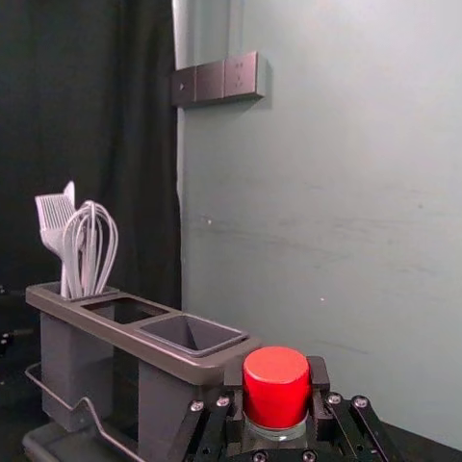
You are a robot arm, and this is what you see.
[request] How wide is the red cap from the gripper's point of view? (in centimeters)
[reply] Just about 2.4 cm.
[request] Say the depth of the red cap. (in centimeters)
[reply] I'd estimate 13.8 cm.
